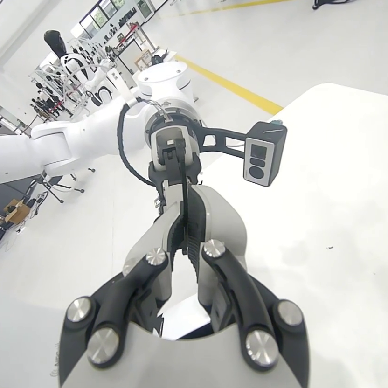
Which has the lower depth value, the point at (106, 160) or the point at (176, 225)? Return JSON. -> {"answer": "point at (176, 225)"}
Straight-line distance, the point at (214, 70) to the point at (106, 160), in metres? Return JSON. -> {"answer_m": 2.14}
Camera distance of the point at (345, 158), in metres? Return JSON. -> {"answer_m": 0.54}
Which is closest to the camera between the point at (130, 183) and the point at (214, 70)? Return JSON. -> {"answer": "point at (130, 183)"}
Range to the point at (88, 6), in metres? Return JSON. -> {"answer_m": 5.73}
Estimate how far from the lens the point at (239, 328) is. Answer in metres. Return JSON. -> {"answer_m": 0.06}
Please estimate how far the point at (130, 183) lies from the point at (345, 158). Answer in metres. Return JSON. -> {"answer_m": 2.25}
